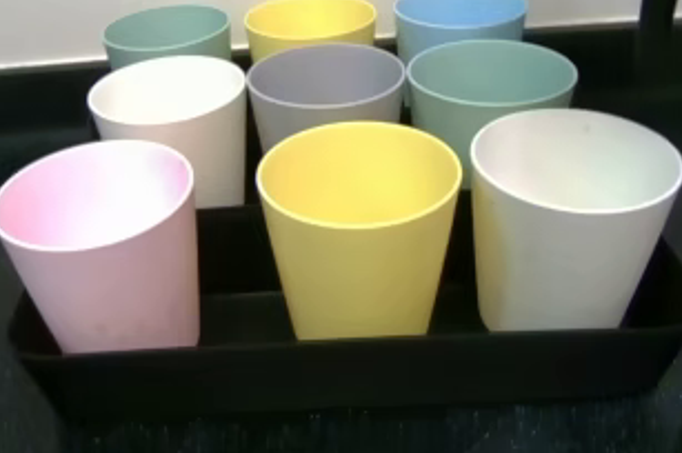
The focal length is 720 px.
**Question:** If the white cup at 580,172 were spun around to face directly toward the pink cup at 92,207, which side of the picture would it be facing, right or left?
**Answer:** left

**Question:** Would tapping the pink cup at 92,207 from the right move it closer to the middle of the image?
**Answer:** no

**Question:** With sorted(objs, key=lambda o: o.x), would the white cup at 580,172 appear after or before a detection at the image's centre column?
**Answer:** after

